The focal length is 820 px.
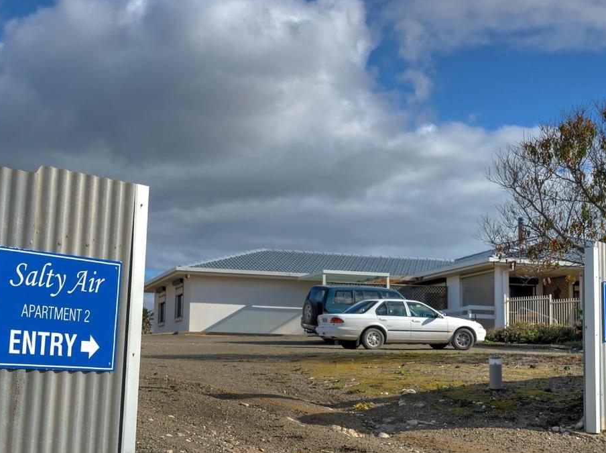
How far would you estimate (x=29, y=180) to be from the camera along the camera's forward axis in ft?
17.1

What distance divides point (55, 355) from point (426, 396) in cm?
758

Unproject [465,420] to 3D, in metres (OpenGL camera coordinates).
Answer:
(2.09, -2.49, -10.52)

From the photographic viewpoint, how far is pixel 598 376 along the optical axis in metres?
9.69

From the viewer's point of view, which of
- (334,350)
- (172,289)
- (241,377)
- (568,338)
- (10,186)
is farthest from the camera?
(172,289)

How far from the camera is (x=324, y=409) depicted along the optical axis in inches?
442

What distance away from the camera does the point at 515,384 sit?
12.6 metres

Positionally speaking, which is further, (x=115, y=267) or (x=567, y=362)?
(x=567, y=362)

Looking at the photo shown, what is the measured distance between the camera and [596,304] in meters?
9.81

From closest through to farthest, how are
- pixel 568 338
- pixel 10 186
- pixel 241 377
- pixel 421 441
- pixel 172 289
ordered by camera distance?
pixel 10 186, pixel 421 441, pixel 241 377, pixel 568 338, pixel 172 289

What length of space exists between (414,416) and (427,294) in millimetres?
25028

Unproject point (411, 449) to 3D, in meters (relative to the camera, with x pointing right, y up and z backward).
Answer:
(1.19, -2.43, -8.96)

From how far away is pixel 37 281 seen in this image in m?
5.18

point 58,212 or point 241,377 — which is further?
point 241,377

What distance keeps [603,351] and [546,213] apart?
835cm

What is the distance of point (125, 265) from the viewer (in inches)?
223

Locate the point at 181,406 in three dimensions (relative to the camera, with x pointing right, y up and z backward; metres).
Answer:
(-1.56, -2.30, -10.53)

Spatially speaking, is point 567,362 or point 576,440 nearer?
point 576,440

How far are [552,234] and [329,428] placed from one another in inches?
375

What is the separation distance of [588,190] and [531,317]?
1238cm

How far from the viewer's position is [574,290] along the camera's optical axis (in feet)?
113

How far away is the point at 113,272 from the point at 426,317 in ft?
55.8

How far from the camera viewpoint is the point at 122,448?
18.2 ft
